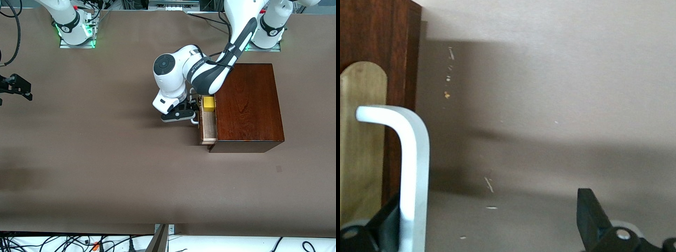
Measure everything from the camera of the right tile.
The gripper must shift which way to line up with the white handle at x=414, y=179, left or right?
left

